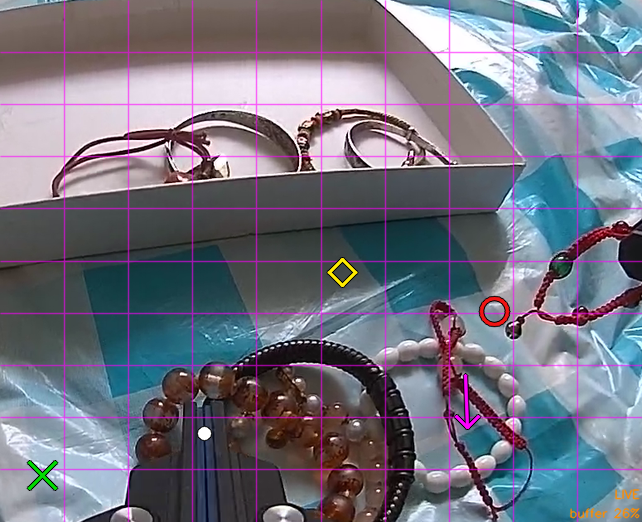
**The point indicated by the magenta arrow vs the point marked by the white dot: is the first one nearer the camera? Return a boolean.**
false

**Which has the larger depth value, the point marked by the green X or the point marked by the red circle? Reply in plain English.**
The point marked by the red circle, I'd say.

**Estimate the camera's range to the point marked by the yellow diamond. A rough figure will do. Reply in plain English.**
Depth: 9in.

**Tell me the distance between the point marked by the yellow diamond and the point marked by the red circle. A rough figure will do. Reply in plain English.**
3in or so.

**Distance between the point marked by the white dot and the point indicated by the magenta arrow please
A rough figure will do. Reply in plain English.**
The distance is about 5in.

